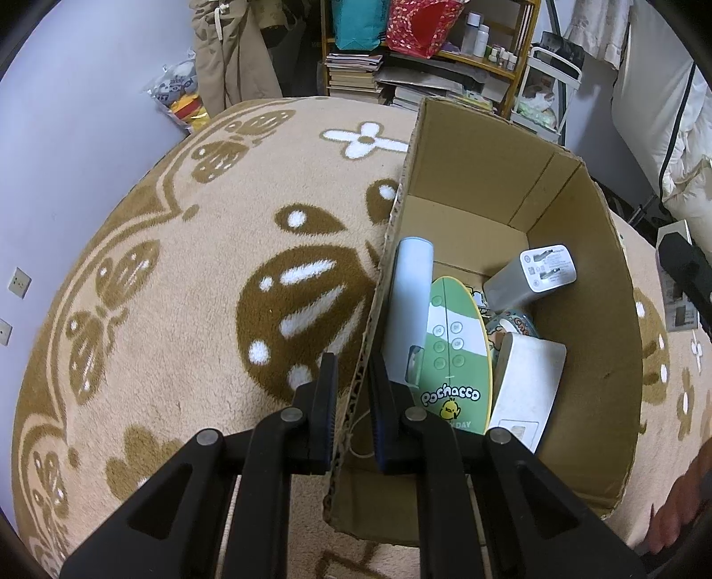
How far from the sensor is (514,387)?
0.454 feet

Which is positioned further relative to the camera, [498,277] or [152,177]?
[152,177]

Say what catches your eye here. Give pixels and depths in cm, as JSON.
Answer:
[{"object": "cardboard box", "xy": [579, 250], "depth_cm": 14.8}]

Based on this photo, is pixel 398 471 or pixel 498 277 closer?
pixel 398 471

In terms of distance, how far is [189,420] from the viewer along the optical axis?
0.158 m

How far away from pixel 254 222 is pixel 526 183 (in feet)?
0.795

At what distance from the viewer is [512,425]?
0.442ft

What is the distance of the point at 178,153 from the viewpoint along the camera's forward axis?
324mm

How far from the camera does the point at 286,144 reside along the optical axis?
0.296m

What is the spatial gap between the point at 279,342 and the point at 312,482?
100 mm

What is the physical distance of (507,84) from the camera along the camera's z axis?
0.628m

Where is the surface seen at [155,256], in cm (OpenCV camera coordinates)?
(-19.6, -3.4, 22.2)

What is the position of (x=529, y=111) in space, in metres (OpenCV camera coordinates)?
(0.595, -0.601, 0.629)

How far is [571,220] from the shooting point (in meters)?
0.159

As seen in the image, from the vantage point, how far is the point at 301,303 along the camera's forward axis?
0.646ft

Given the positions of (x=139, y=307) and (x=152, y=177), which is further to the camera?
(x=152, y=177)

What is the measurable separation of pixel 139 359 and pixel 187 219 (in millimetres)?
148

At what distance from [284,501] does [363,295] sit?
0.529 ft
